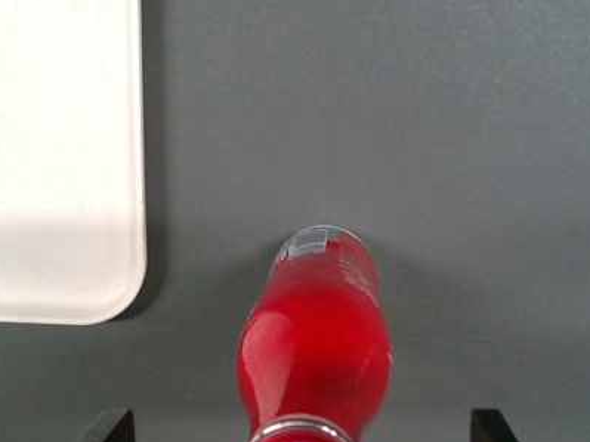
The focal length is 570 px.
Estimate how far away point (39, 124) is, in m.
0.28
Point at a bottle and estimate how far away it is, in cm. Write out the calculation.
Location: (314, 358)
Opposite edges: (243, 400), (381, 402)
Apparent size = sqrt((381 - 243)^2 + (402 - 400)^2) = 138 px
Actual size ≈ 3.9 cm
Distance = focal length * actual size / apparent size = 570 * 3.9 / 138 = 16.1 cm
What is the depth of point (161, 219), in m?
0.29
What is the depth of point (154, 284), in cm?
29.6
